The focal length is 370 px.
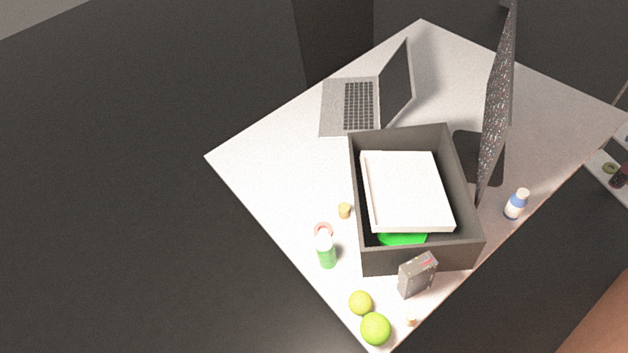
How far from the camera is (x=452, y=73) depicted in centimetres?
150.4

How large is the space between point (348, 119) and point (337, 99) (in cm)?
12.4

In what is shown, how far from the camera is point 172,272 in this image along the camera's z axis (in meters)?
1.99

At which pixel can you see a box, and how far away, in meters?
[416,275], 0.880 meters

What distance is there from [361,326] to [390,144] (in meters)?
0.56

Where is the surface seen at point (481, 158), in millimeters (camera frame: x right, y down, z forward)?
(475, -51, 1057)

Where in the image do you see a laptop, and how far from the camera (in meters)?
(368, 98), 1.462 meters

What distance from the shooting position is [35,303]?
198.0cm

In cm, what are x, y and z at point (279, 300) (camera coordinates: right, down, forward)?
(-16.9, 60.6, 181.9)

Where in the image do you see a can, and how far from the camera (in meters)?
(325, 251), 0.973 meters

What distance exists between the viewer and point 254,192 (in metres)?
1.28

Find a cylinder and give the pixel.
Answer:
(410, 318)

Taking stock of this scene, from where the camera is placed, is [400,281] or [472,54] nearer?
[400,281]

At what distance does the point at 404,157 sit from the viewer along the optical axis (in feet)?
3.87

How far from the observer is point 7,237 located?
2.27 meters

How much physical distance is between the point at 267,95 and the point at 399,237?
190.9 centimetres

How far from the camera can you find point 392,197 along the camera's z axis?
3.531 ft

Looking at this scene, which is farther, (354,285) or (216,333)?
(216,333)

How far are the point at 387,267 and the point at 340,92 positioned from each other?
0.78 meters

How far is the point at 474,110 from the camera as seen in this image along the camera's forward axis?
1.37 metres

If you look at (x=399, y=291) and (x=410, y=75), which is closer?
(x=399, y=291)
